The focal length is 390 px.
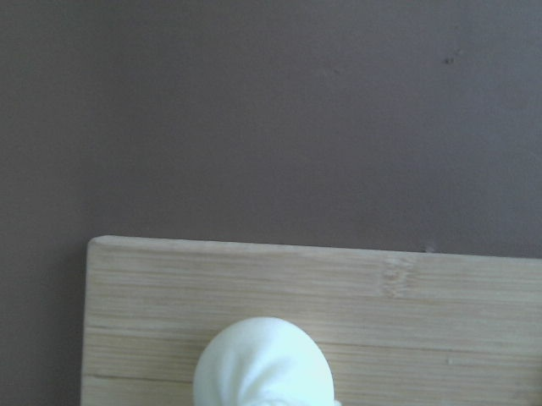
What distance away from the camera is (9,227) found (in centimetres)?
20.2

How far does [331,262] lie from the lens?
0.181 m

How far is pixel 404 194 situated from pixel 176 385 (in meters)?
0.143

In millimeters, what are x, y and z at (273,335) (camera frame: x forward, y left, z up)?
(160, -1, -55)

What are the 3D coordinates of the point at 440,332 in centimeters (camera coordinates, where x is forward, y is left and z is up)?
(17.9, -7.7, -6.0)

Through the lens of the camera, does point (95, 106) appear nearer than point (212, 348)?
No

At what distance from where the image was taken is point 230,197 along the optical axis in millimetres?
198

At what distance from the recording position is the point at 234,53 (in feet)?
0.646

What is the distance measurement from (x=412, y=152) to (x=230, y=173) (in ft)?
0.301

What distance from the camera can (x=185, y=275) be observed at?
182 millimetres

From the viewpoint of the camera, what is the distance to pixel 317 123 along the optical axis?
196mm

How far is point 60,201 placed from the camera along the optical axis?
0.201 m

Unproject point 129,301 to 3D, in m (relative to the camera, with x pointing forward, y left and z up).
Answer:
(0.183, 0.067, -0.047)

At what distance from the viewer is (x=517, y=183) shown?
194 millimetres

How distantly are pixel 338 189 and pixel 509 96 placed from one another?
0.314ft

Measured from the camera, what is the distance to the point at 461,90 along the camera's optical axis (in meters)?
0.194

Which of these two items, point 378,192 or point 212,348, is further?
point 378,192

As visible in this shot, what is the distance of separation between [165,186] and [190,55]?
68mm

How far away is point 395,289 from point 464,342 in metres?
0.039

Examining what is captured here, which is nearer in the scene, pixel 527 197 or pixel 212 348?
pixel 212 348

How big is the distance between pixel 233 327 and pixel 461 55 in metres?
0.170
